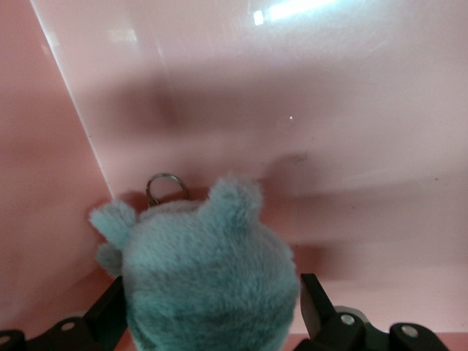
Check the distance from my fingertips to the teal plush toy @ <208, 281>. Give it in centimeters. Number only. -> 5.6
